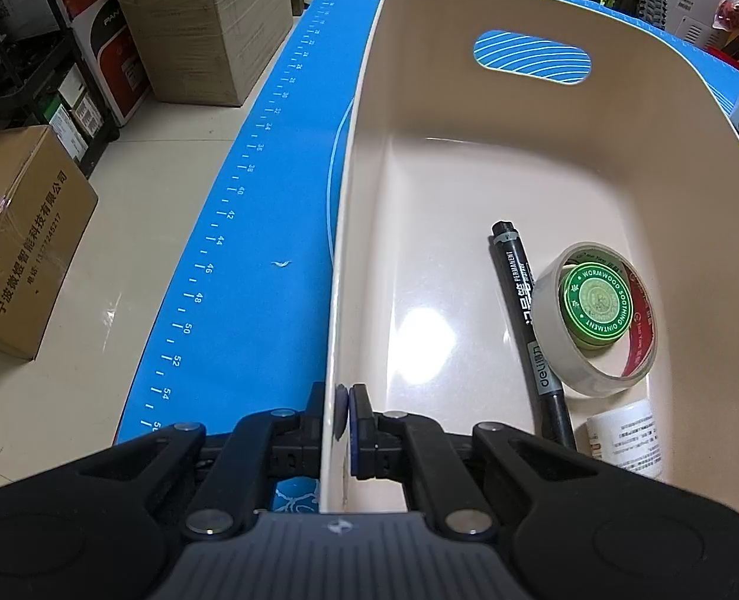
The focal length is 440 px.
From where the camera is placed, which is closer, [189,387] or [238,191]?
[189,387]

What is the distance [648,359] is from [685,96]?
0.534 ft

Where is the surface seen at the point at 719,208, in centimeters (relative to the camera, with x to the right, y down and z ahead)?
(19.8, -4.9, 18.6)

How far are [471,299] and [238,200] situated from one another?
15.9 centimetres

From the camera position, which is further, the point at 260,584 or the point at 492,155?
the point at 492,155

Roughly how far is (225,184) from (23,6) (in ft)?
2.669

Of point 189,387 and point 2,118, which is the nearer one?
point 189,387

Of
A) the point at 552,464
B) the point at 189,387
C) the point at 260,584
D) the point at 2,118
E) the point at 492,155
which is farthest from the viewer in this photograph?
the point at 2,118

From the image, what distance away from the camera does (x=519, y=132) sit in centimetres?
28.6

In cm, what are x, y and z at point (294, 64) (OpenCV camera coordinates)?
(-6.2, -19.9, 33.3)

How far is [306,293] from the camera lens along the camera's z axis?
9.75 inches

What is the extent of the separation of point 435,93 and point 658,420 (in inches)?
9.82

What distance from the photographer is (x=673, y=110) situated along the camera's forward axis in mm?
214

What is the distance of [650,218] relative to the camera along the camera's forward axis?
25.5cm

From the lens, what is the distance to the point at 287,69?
330 mm

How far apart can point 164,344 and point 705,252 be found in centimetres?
31.7

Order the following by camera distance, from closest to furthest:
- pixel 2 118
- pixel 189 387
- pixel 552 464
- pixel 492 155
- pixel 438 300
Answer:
pixel 552 464
pixel 189 387
pixel 438 300
pixel 492 155
pixel 2 118

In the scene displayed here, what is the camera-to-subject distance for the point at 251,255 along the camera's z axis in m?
0.256

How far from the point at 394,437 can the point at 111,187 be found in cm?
96.7

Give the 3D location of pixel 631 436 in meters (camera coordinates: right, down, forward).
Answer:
(0.136, 0.071, 0.192)

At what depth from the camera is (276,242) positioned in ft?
0.855

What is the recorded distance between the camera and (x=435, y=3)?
0.689 feet

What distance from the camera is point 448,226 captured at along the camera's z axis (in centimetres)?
26.9
